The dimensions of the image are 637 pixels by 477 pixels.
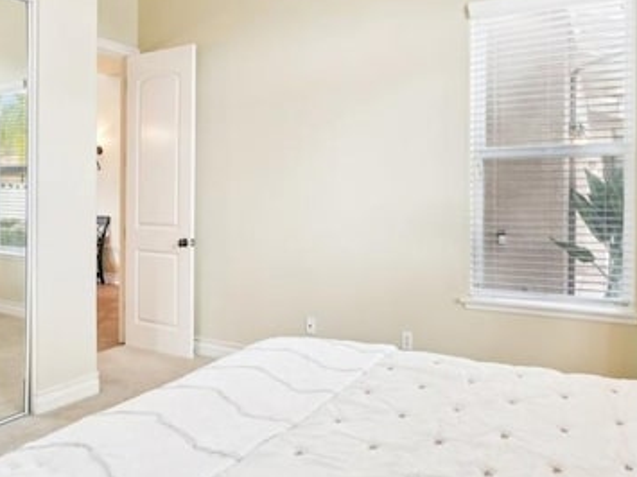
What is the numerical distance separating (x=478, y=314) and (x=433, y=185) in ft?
2.61

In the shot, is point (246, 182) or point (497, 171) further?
point (246, 182)

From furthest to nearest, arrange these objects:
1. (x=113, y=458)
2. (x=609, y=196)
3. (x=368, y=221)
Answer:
(x=368, y=221) → (x=609, y=196) → (x=113, y=458)

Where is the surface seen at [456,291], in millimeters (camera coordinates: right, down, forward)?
(820, 306, 3027)

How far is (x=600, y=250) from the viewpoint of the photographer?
269 centimetres

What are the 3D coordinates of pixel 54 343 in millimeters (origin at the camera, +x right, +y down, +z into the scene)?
(-1484, 583, 3023)

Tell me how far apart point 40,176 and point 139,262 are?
4.43ft

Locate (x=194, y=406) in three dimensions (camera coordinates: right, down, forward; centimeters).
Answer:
(-32, 44, 140)

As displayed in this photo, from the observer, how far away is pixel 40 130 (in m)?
2.84

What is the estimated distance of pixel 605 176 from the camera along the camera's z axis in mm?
2651

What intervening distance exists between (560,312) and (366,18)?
2097mm

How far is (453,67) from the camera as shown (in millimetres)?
2938

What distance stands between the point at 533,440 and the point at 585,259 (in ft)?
5.93

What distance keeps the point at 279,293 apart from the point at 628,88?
2.46m

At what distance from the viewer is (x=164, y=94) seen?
388 cm

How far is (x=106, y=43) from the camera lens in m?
3.88

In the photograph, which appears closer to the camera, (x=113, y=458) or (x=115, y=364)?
(x=113, y=458)

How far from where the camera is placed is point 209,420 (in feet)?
4.34

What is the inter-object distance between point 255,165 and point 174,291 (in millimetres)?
1129

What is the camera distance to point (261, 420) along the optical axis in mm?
1349

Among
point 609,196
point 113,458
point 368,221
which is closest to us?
point 113,458

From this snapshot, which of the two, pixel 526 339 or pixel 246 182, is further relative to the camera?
pixel 246 182

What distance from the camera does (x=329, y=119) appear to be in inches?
132
